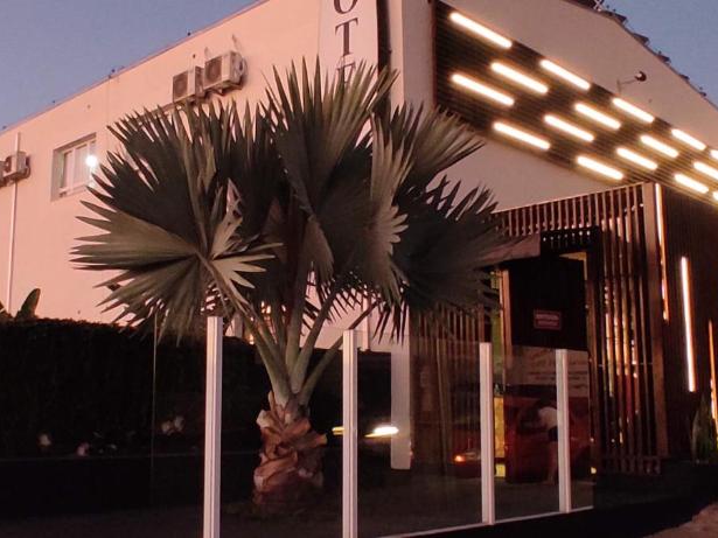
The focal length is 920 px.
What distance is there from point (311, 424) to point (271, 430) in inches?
10.9

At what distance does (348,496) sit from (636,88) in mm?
12763

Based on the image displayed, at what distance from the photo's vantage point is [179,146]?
644cm

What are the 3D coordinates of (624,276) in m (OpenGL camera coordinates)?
(2.73, -0.07, -9.58)

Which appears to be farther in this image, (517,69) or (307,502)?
(517,69)

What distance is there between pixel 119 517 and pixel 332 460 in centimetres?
230

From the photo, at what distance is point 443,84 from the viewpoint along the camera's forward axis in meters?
11.9

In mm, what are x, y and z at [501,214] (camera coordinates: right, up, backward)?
(1739, 672, -11305)

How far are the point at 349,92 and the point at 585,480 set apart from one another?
3.97 metres

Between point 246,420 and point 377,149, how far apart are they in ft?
6.72

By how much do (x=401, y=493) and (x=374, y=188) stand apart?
2.13m

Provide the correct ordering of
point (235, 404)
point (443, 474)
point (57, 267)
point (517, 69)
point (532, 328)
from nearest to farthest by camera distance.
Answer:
point (235, 404)
point (443, 474)
point (532, 328)
point (517, 69)
point (57, 267)

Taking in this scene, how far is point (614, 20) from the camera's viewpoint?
16.6 m

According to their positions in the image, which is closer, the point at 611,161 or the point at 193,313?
the point at 193,313

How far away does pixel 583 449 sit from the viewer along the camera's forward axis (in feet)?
26.6

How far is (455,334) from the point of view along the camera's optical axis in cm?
1086

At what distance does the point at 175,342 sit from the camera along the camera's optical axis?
578 centimetres

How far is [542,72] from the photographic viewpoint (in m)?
14.0

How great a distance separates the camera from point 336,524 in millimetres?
6011

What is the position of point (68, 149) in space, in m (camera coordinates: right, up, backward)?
(-5.75, 2.35, -17.86)

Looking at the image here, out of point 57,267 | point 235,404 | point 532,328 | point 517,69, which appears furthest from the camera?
point 57,267

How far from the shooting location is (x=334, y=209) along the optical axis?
636 centimetres
